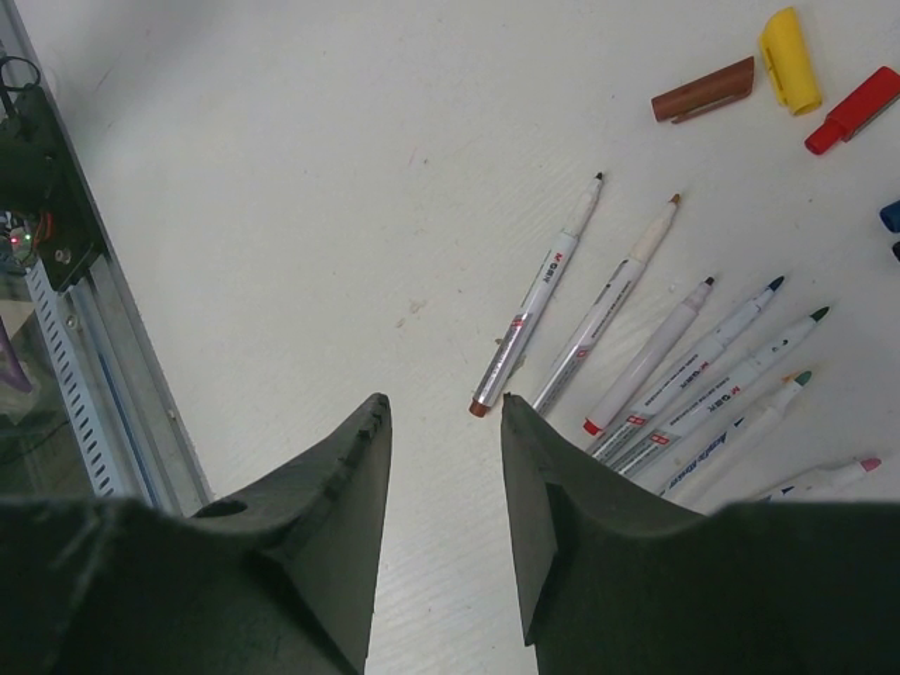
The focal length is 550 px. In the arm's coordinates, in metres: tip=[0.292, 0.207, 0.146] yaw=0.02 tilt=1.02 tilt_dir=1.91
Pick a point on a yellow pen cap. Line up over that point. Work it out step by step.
Yellow pen cap: pixel (785, 56)
Where the gripper would land: (570, 393)
Offset right in the image ≈ 0.092 m
Offset up in the image ≈ 0.137 m
Image right, in the arm's axes = (cos(yaw), sin(yaw)) = (cos(0.02), sin(0.02)) = (1.000, 0.020)
Image up, in the arm's axes = (-sin(yaw), cos(yaw)) = (-0.020, 1.000)
Move = offset right × image right + offset up × image up = 0.092 × (1.000, 0.020) + 0.137 × (-0.020, 1.000) = (0.089, 0.139) m
New position = tip + move = (0.292, 0.207) + (0.089, 0.139) = (0.381, 0.346) m
Length of the move = √(0.089² + 0.139²) = 0.165 m
Lined up already (within 0.02 m)? 0.165 ≥ 0.02, so no
